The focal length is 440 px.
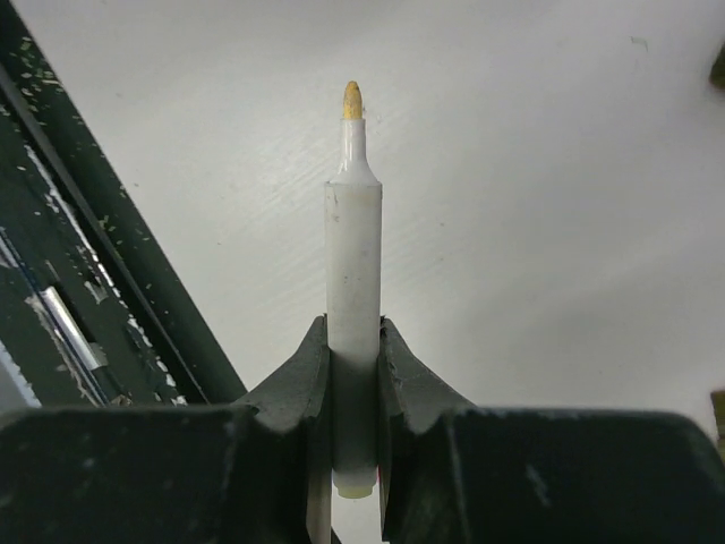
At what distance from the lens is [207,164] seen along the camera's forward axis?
28.7 cm

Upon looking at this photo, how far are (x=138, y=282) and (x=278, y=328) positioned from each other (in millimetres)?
117

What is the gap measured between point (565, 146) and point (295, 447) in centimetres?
24.1

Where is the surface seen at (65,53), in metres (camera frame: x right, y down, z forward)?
(-0.202, -0.149, 0.297)

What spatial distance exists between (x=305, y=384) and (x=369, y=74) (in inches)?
8.61

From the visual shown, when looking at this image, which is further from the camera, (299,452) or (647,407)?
(647,407)

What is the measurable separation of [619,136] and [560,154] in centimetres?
3.1

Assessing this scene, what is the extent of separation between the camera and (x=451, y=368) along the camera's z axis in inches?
10.77

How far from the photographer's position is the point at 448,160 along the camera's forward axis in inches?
10.05

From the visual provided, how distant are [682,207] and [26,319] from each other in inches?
17.40

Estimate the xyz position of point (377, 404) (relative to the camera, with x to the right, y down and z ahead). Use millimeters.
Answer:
(4, 33, 112)

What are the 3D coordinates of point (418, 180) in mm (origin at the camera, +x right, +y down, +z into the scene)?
(33, -54, 261)

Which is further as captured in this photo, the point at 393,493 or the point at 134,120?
the point at 134,120

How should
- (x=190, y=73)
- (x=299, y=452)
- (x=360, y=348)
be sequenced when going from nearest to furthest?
(x=299, y=452), (x=360, y=348), (x=190, y=73)

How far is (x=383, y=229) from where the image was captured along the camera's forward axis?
269 mm

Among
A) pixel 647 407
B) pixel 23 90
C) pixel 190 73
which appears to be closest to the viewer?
pixel 647 407

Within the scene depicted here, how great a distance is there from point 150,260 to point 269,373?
12.2 centimetres

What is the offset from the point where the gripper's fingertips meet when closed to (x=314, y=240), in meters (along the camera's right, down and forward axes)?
(-0.029, -0.037, 0.131)

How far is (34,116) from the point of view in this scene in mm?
325

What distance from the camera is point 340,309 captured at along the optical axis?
0.103m

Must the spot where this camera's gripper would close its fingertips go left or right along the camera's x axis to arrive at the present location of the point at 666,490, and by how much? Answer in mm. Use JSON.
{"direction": "right", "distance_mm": 23}

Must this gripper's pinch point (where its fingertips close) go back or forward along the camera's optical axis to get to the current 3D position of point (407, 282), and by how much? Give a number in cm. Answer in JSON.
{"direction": "forward", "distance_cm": 12.2}

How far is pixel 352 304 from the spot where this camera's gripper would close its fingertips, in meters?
0.049

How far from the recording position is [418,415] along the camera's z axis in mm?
73

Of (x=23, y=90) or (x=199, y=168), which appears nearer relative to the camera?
(x=199, y=168)

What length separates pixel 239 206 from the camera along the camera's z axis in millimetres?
287

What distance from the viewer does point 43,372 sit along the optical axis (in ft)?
1.101
